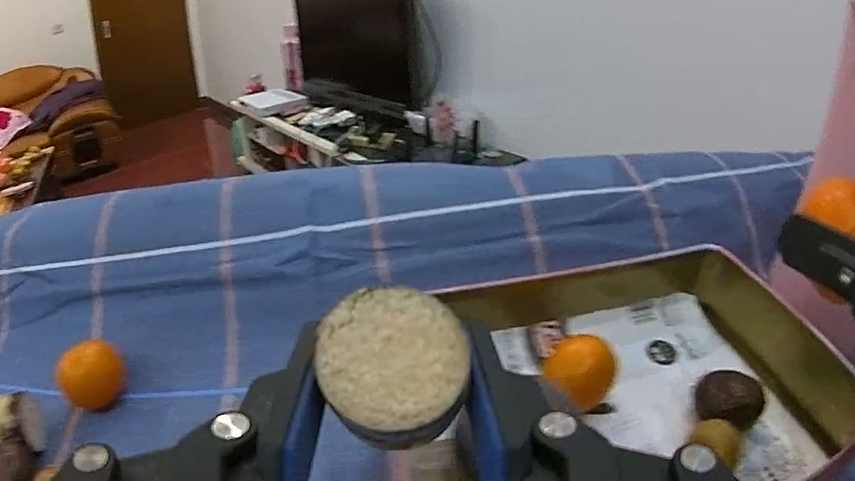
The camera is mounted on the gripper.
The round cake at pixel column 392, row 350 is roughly 3.2 cm across.
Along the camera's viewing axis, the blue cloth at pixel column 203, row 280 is 26.1 cm out.
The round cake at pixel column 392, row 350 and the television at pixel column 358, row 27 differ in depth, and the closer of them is the round cake.
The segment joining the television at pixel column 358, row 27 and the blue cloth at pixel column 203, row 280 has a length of 156.3 cm.
